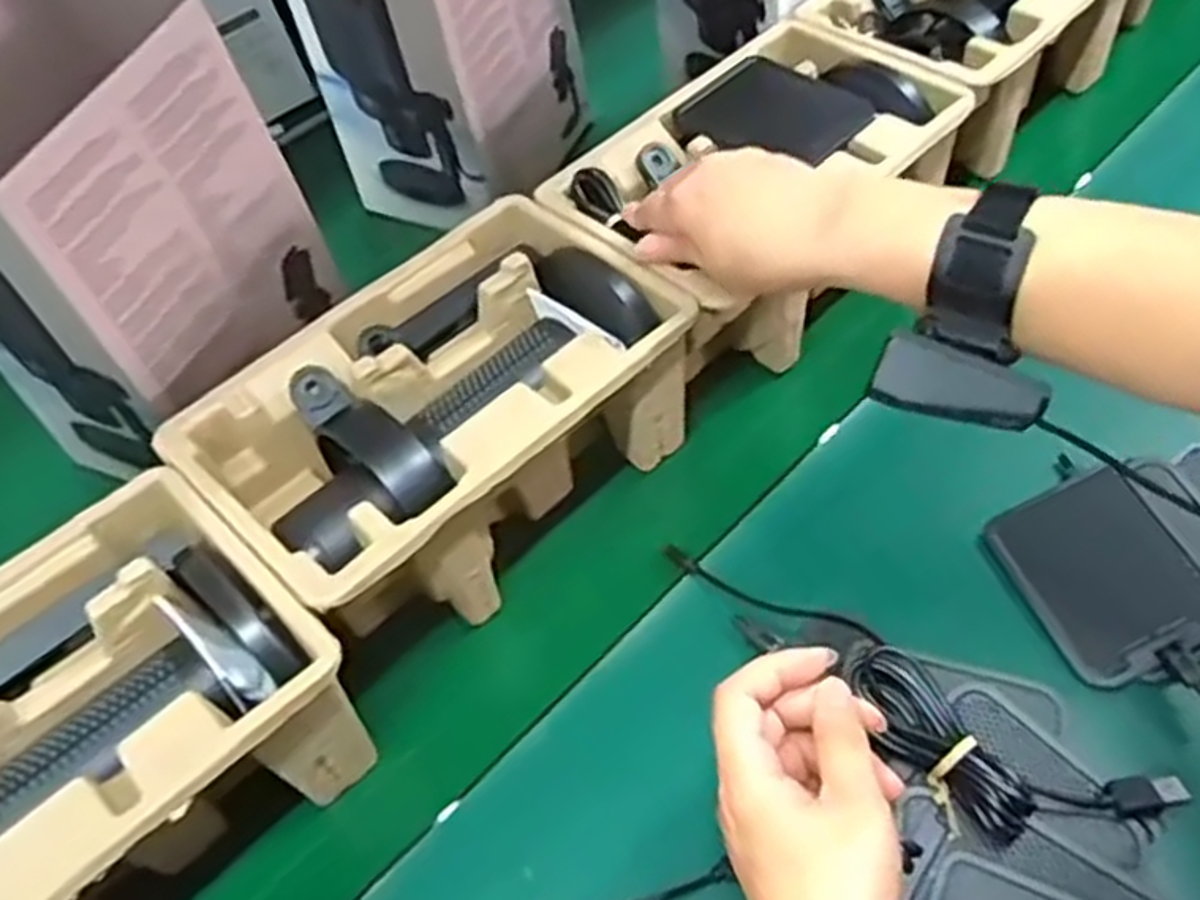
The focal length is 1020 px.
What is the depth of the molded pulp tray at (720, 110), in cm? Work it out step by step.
Edges: (688, 345), (974, 98)
Physical size ≈ 22.7 cm
Size in pixels = √((974 − 688)² + (345 − 98)²) = 378 px
Distance from the camera = focal length × physical size ÷ size in pixels = 1020 × 22.7 ÷ 378 = 61.3 cm
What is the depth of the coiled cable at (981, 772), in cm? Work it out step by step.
Edges: (843, 655), (1175, 807)
Physical size ≈ 15.0 cm
Size in pixels = √((1175 − 843)² + (807 − 655)²) = 365 px
Distance from the camera = focal length × physical size ÷ size in pixels = 1020 × 15.0 ÷ 365 = 41.9 cm
